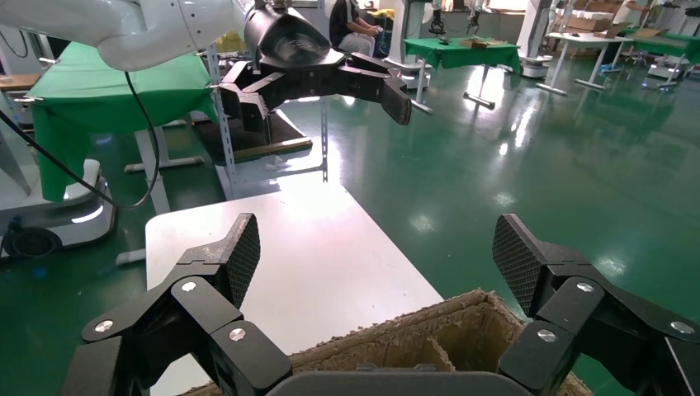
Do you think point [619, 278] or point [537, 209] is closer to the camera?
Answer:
point [619, 278]
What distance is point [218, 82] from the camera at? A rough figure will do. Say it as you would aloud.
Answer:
five feet
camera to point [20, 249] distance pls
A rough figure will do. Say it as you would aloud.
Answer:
five feet
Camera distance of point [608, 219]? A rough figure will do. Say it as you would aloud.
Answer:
eight feet
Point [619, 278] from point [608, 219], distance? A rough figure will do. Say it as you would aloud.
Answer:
two feet
